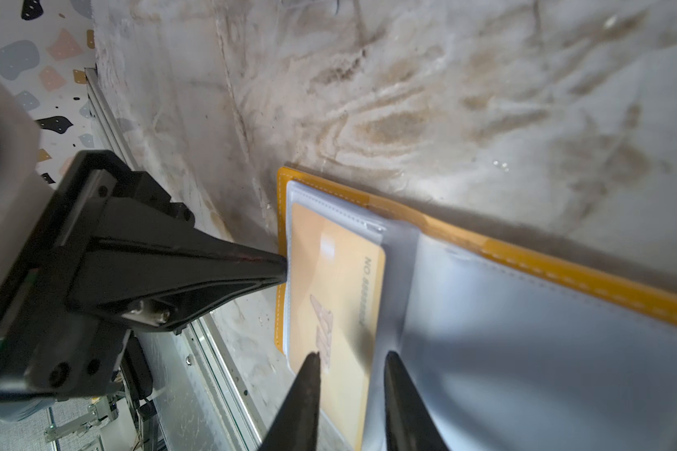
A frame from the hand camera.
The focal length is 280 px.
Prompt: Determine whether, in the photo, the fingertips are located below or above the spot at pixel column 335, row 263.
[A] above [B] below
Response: [B] below

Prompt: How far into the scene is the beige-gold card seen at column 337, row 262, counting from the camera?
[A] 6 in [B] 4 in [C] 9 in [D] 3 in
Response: [B] 4 in

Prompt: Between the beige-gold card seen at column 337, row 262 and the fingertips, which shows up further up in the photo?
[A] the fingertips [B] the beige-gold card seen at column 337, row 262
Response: [B] the beige-gold card seen at column 337, row 262

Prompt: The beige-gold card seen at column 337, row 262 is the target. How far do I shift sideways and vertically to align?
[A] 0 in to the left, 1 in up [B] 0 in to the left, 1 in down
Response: [A] 0 in to the left, 1 in up

